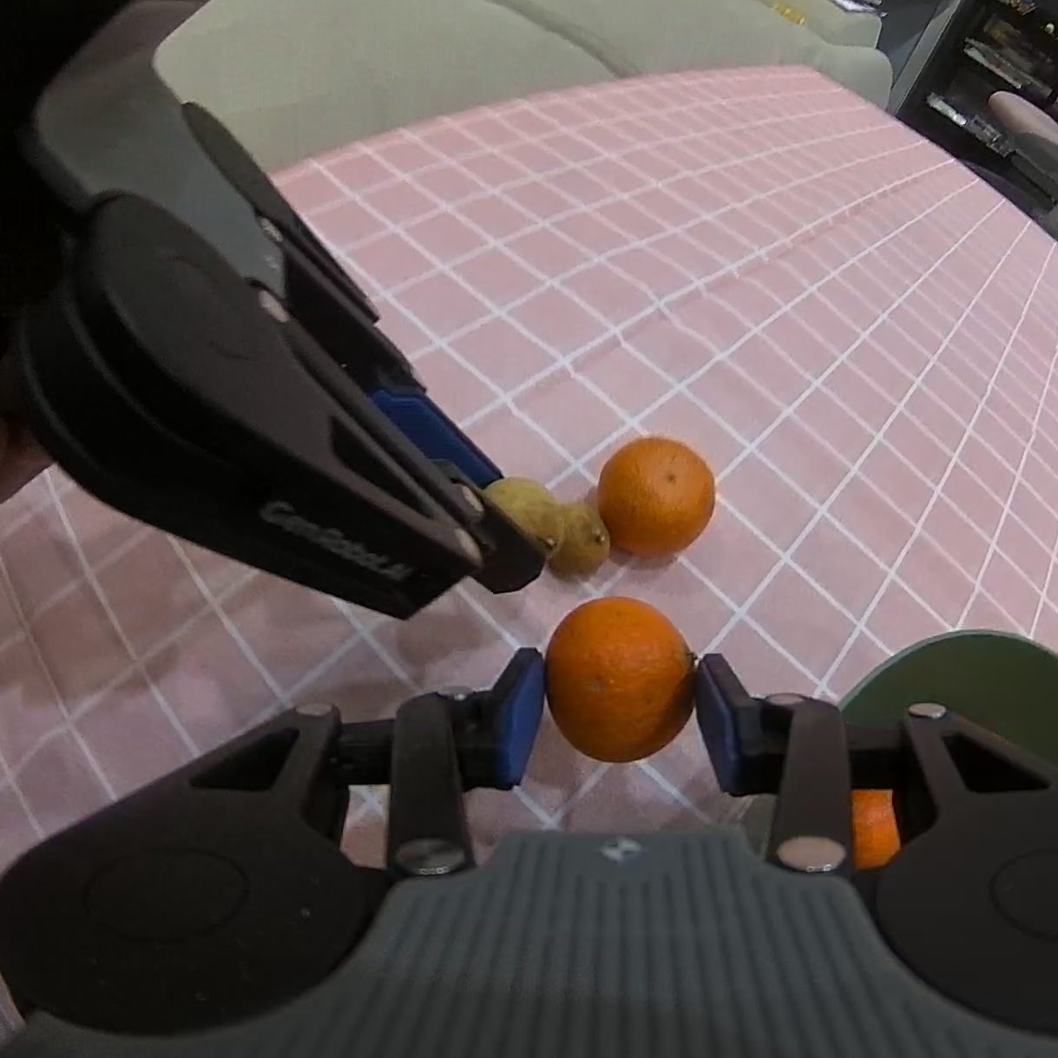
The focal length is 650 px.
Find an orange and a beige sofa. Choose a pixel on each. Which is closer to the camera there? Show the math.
Orange: pixel (621, 680), depth ≈ 13.6 cm
Beige sofa: pixel (423, 34), depth ≈ 51.3 cm
Compare the depths: 13.6 < 51.3
Closer: orange
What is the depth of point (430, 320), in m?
0.302
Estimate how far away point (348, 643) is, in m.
0.213
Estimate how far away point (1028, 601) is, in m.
0.319
